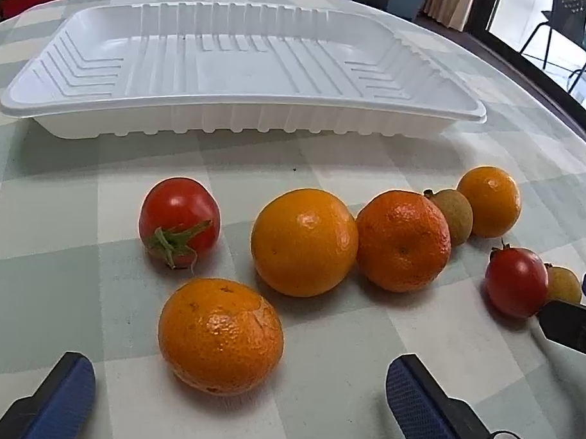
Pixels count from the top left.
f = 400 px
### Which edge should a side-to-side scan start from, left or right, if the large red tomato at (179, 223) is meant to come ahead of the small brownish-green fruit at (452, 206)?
left

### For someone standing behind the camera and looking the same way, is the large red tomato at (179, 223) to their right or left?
left

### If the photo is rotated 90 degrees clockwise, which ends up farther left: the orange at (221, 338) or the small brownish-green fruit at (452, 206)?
the orange

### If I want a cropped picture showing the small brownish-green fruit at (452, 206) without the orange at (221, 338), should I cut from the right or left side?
left

